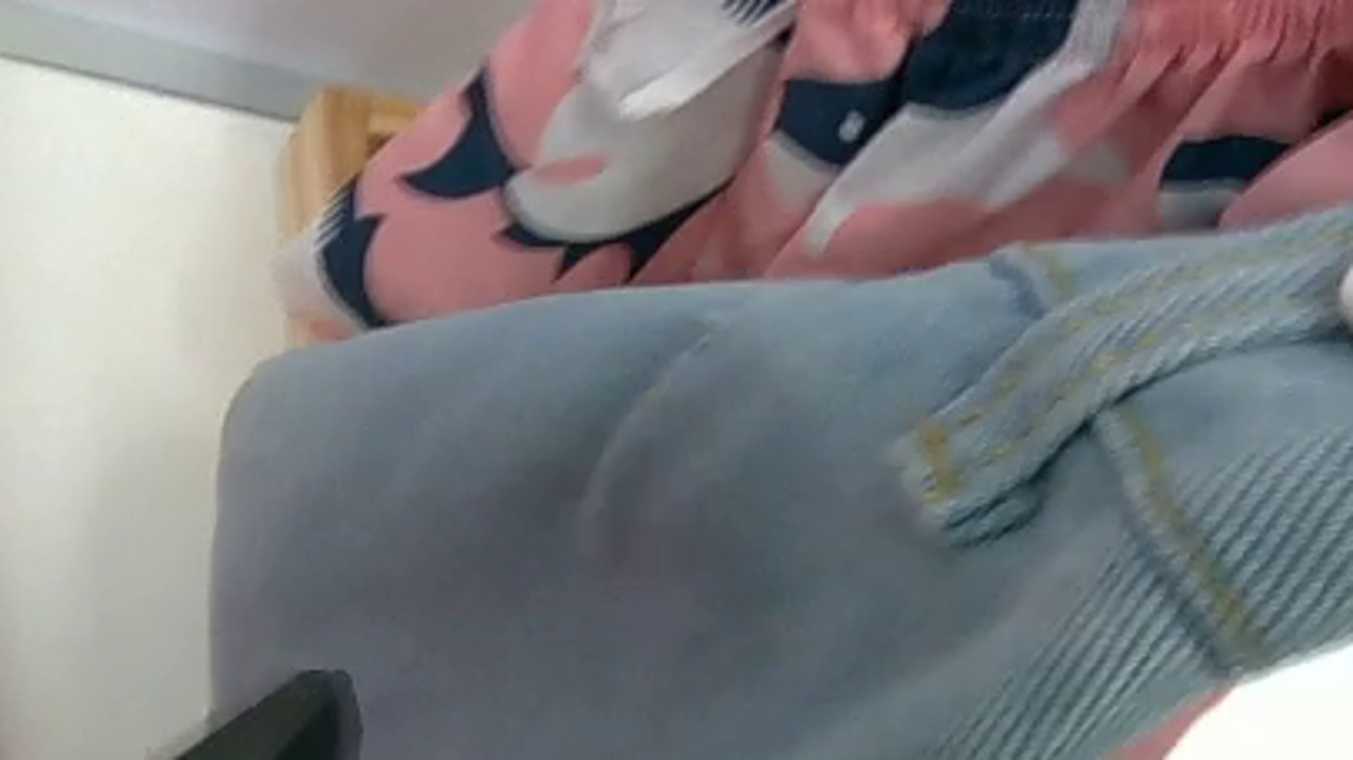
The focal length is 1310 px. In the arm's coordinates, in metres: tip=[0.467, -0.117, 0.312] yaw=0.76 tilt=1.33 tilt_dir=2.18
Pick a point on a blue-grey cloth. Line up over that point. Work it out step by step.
Blue-grey cloth: pixel (681, 638)
Where the gripper would land: (601, 703)
Offset right in the picture ≈ -0.001 m
Offset up in the picture ≈ 0.001 m
Picture right, in the arm's axes = (cos(yaw), sin(yaw)) = (cos(0.76), sin(0.76)) = (0.725, 0.689)
Picture up, in the arm's axes = (-sin(yaw), cos(yaw)) = (-0.689, 0.725)
Move = offset right × picture right + offset up × picture up = -0.001 × (0.725, 0.689) + 0.001 × (-0.689, 0.725) = (-0.001, 0.000) m
Goal = tip + move = (0.467, -0.117) + (-0.001, 0.000) = (0.466, -0.117) m
Distance to move = √((-0.001)² + 0.000²) = 0.001 m
Lined up already (within 0.02 m)? 0.001 < 0.02, so yes
